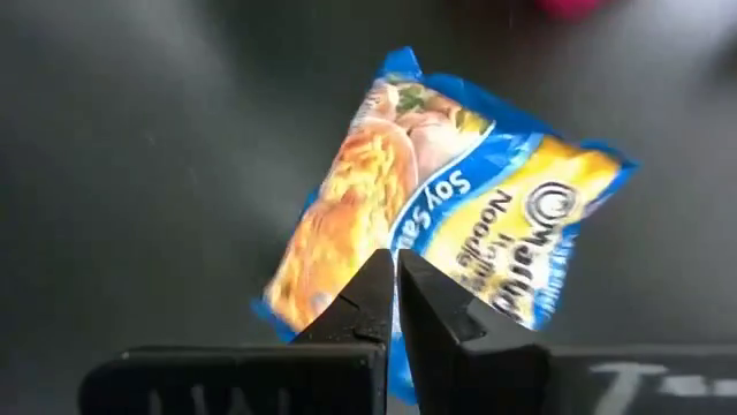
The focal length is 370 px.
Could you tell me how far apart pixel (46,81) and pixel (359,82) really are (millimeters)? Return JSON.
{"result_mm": 162}
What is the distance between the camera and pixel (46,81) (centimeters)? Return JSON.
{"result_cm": 19.2}
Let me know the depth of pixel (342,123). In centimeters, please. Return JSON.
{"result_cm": 19.1}
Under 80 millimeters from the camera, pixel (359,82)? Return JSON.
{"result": false}
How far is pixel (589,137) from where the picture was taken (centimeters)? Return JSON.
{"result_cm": 19.0}
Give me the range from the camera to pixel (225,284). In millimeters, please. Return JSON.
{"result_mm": 188}
